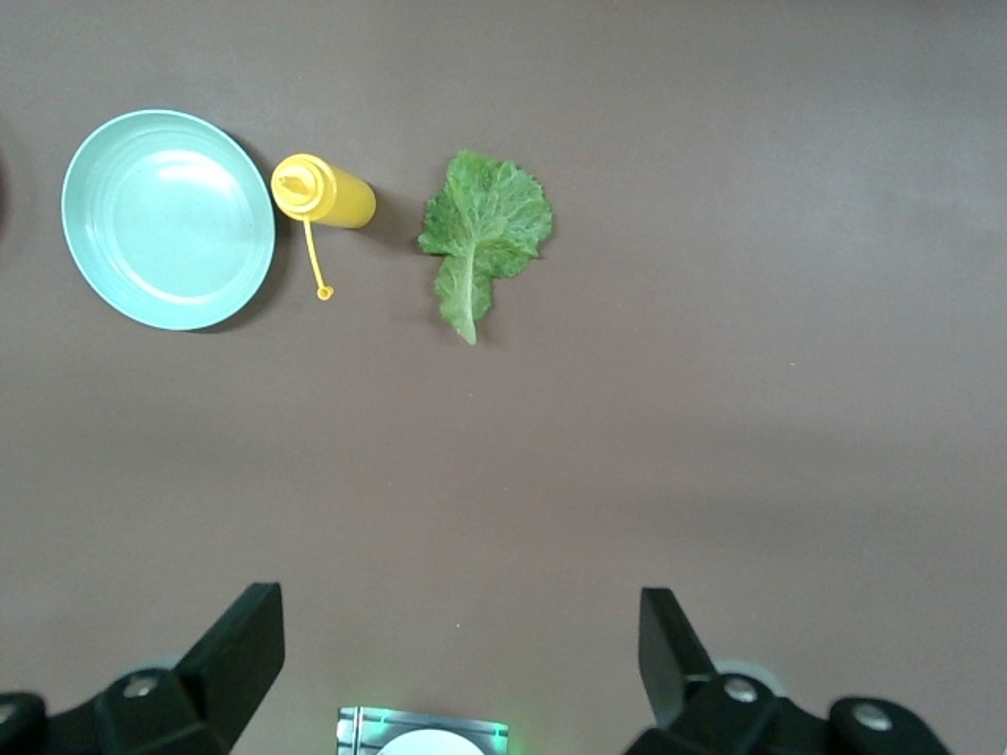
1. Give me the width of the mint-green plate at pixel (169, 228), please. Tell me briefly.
roughly 0.197 m
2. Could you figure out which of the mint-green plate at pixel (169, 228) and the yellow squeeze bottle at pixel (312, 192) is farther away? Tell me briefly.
That would be the mint-green plate.
